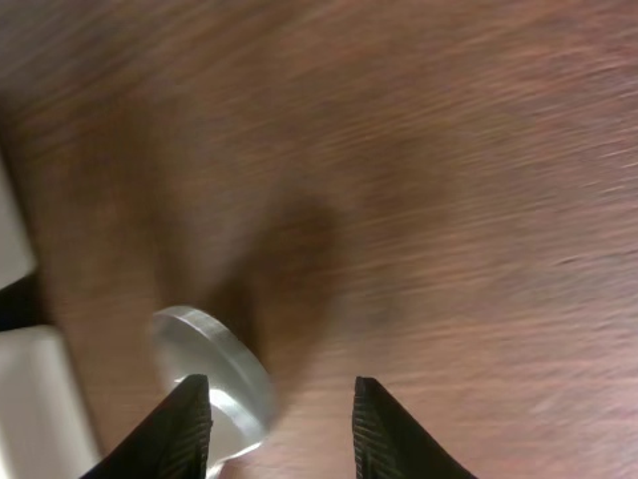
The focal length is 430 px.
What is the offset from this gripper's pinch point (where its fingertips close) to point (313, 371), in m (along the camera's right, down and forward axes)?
(0.008, 0.005, 0.035)

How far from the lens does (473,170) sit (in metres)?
0.104

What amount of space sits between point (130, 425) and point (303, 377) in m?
0.083

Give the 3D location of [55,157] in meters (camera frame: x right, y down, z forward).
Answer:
(-0.099, -0.031, 0.152)

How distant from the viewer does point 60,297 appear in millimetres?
165

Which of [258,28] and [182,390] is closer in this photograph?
[182,390]

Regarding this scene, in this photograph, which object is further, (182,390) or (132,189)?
(132,189)

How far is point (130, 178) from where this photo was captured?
5.54 inches

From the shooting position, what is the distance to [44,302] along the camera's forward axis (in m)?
0.169

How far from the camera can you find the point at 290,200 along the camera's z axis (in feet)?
0.400

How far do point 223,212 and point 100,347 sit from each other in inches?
3.25

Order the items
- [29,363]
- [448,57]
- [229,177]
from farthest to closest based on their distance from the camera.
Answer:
1. [29,363]
2. [229,177]
3. [448,57]

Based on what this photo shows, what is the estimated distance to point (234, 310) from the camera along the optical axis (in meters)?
0.136

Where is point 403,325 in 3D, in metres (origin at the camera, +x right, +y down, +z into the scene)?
(0.022, 0.023, 0.117)

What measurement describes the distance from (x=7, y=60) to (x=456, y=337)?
18.4 cm

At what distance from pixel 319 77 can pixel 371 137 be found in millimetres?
21

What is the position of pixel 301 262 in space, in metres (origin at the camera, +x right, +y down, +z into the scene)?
(-0.005, 0.007, 0.124)

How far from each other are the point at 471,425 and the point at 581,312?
0.130 feet

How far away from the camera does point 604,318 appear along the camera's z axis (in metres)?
0.101

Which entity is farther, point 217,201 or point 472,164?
point 217,201

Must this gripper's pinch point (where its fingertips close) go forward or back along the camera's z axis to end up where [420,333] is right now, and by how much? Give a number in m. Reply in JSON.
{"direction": "forward", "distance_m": 0.022}

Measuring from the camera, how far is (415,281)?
11.4 centimetres

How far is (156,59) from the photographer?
0.129 metres

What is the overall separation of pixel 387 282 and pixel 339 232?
18mm

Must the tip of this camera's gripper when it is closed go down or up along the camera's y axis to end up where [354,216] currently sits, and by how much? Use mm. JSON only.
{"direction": "up", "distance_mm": 41}

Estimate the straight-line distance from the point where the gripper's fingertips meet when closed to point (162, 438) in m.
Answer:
0.035

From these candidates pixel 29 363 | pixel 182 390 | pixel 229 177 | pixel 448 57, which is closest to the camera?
pixel 182 390
